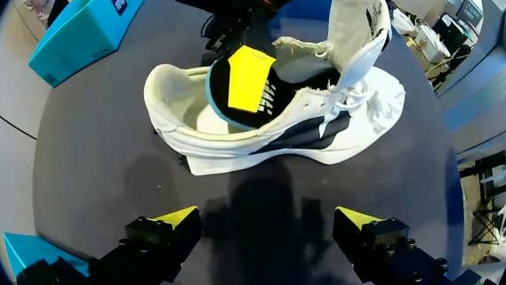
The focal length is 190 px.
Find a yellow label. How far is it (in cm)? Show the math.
Location: (244, 80)
Endpoints: (229, 73), (264, 85)
Apparent size = √((264 − 229)² + (85 − 73)²) = 37 px
Physical size ≈ 2.4 cm
Depth = focal length × physical size ÷ apparent size = 190 × 2.4 ÷ 37 = 12.3 cm
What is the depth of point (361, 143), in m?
0.181
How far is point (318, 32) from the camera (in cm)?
28.8
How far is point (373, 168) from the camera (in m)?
0.212
